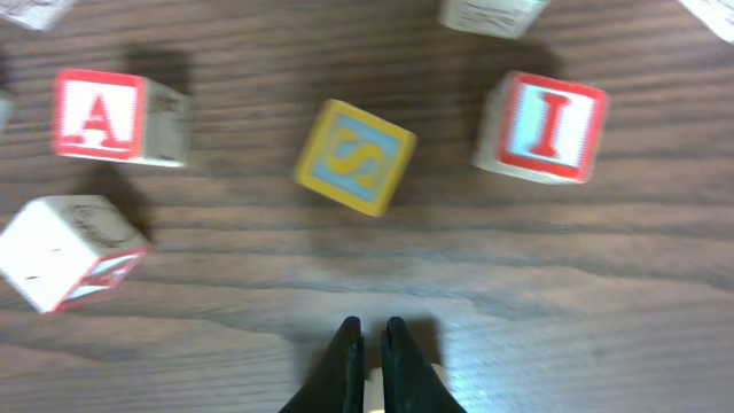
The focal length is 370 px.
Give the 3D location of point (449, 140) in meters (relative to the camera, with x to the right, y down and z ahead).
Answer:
(0.031, -0.026, 0.148)

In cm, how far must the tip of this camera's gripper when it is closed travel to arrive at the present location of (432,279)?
6.2

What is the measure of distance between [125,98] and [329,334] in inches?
4.51

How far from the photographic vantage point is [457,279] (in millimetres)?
150

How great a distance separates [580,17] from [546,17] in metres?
0.013

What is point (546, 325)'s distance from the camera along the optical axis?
14.9 centimetres

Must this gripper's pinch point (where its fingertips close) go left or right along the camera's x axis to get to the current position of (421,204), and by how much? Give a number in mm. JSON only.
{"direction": "right", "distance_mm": 22}

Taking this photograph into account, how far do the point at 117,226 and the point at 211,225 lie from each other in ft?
0.116

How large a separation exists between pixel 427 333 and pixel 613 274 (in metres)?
0.077

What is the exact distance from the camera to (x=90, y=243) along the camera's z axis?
0.128 m

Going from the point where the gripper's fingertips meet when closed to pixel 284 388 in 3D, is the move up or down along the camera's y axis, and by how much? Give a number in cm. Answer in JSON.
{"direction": "down", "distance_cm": 4.3}

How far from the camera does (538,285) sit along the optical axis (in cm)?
14.9

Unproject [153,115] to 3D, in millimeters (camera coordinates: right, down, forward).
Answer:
(-76, -32, 129)

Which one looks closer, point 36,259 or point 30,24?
point 36,259

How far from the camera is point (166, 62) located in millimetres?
153

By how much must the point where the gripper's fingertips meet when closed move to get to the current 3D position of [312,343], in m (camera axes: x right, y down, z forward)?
(-0.023, 0.023, 0.060)

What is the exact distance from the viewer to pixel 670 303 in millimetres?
146

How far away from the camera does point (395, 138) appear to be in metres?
0.119

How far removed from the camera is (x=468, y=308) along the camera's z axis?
0.494ft

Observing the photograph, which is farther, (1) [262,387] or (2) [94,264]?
(1) [262,387]

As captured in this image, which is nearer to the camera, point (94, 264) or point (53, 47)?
point (94, 264)

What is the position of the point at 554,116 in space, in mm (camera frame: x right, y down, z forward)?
(58, -28, 116)

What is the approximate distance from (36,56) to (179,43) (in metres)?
0.063

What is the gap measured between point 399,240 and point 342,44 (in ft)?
0.268

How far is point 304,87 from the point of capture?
150 mm
